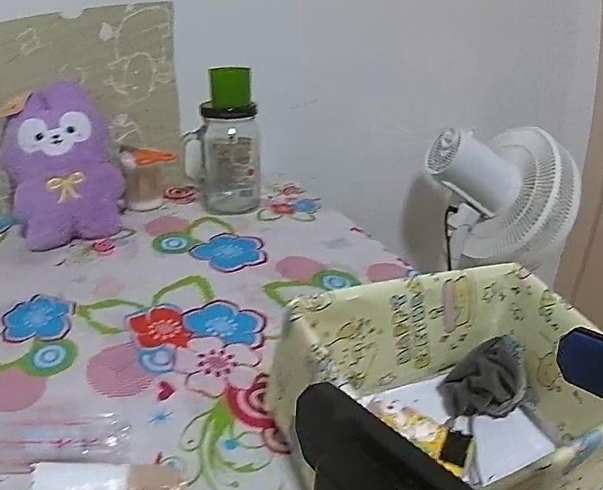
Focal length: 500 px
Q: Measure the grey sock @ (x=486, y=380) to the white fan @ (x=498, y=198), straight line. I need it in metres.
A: approx 0.572 m
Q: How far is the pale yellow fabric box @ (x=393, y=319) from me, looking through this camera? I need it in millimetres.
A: Looks like 312 mm.
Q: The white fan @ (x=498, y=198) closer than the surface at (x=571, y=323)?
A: no
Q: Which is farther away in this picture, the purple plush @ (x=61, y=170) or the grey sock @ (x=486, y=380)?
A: It would be the purple plush.
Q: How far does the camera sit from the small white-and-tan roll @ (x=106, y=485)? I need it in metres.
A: Depth: 0.241 m.
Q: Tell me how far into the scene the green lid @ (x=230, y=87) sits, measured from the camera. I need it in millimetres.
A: The green lid @ (x=230, y=87) sits about 580 mm away.
